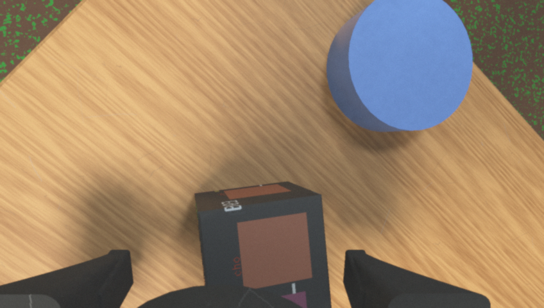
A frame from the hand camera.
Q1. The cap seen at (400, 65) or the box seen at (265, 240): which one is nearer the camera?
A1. The box

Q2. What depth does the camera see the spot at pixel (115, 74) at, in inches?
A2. ~5.8 in

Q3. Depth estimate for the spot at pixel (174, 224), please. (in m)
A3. ~0.155 m

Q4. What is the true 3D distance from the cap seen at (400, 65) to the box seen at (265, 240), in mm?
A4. ~91 mm

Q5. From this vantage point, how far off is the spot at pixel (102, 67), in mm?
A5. ~146 mm

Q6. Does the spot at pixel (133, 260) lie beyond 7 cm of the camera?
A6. Yes

